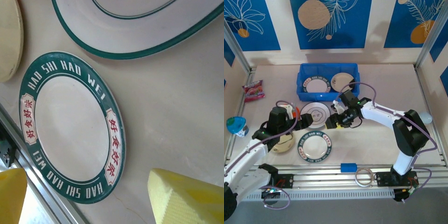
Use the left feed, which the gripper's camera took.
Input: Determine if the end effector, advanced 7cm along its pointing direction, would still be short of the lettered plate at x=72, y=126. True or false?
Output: True.
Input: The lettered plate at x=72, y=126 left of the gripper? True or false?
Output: True.
